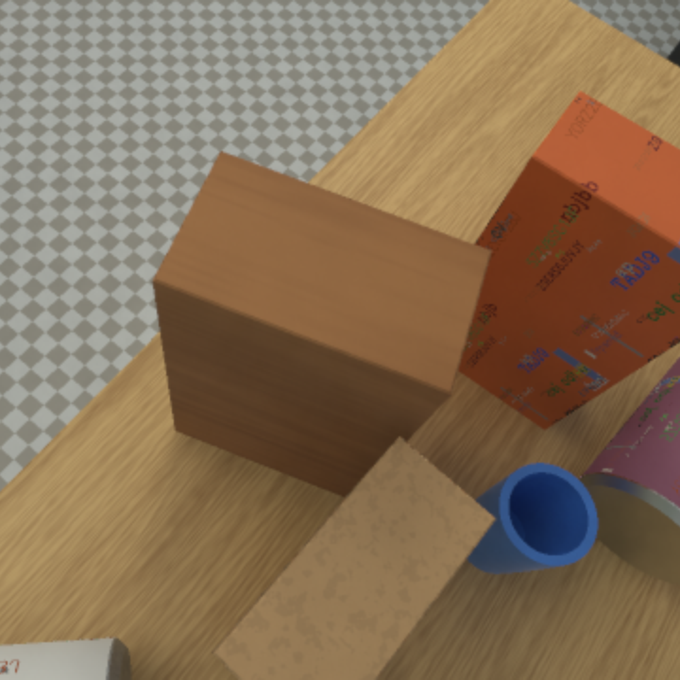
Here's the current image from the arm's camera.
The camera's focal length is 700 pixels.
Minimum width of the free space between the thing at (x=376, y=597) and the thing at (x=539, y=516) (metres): 0.031
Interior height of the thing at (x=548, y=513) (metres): 0.063
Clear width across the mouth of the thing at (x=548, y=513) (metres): 0.037
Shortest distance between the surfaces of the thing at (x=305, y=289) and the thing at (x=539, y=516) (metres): 0.055
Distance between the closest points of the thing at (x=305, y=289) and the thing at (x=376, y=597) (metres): 0.006
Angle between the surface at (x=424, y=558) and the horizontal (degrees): 0
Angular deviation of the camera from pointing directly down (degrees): 26
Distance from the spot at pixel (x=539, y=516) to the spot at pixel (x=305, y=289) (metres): 0.208
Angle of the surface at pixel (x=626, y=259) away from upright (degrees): 0
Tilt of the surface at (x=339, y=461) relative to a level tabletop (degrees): 90
